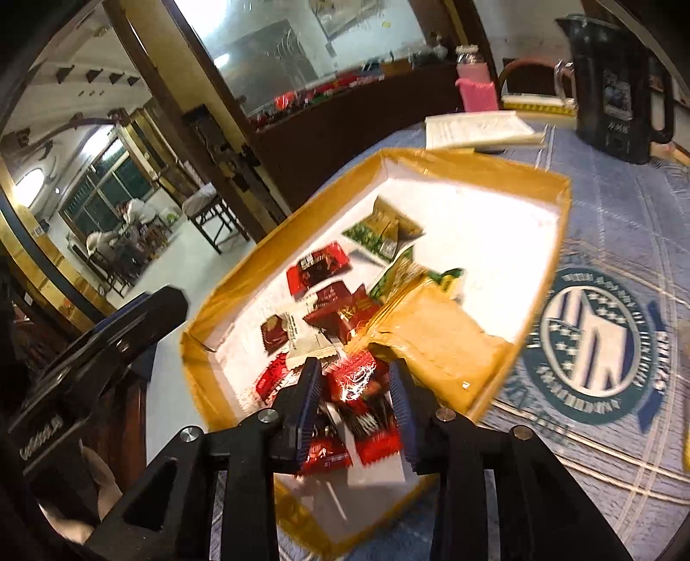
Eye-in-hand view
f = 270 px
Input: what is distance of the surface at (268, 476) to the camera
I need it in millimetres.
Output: I'd estimate 54 millimetres.
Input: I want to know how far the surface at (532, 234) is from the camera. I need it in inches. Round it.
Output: 7 inches.
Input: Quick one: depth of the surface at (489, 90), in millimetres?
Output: Approximately 374 millimetres.
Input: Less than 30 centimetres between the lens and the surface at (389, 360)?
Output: yes
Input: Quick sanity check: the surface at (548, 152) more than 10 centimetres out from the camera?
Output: yes
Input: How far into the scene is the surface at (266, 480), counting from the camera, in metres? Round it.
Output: 0.05 metres or so.
